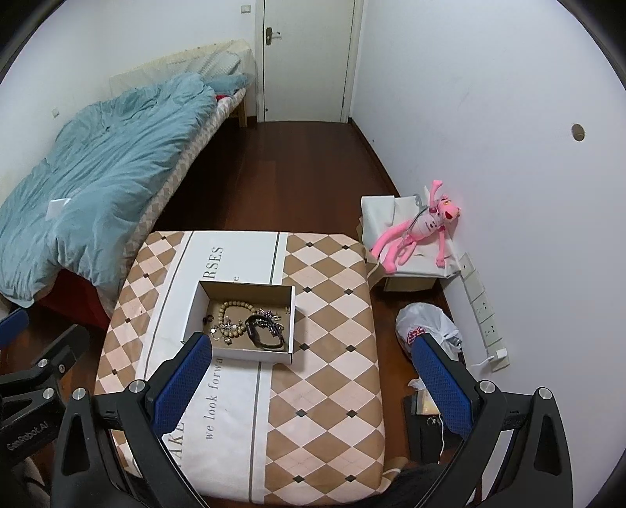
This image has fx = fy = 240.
what depth is the spot at <247, 188> at
Answer in mm. A rough figure will do.
1426 millimeters

Order the spot at <266, 306> and the spot at <286, 246> by distance to the camera: which is closest?
the spot at <266, 306>

Estimate the camera's range to the spot at <249, 320>. Answer in mm. A rough figure will do.
414 millimeters

Say the depth of the spot at <471, 133>. Answer in mm. A rough figure will do.
630 millimeters

camera to the spot at <218, 158> distance pls
Answer in mm. A rough figure will do.
1664 millimeters

please estimate depth for the spot at <477, 277>
Answer in mm. A rough figure will do.
707 millimeters

In the actual world, the spot at <218, 158> is how far from the spot at <477, 277> (mm)? A rough figure will do.
1851 millimeters

